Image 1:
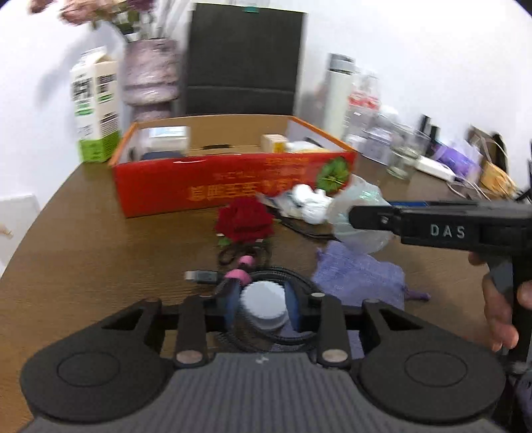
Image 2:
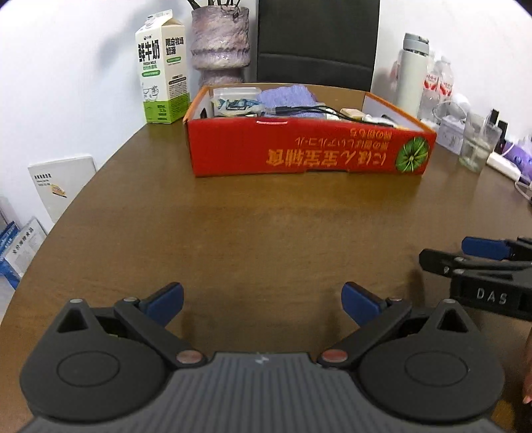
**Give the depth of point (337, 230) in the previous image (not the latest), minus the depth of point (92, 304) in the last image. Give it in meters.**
0.066

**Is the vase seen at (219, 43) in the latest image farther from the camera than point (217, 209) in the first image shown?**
Yes.

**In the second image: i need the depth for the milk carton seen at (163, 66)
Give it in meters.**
0.355

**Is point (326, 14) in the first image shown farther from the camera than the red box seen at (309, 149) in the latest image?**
Yes.

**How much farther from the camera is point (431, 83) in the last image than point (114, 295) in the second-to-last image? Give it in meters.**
0.289

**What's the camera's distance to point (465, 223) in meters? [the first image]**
0.096

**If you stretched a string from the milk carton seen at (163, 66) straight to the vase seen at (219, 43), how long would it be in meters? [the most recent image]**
0.126

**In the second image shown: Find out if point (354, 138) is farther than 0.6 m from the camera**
No.

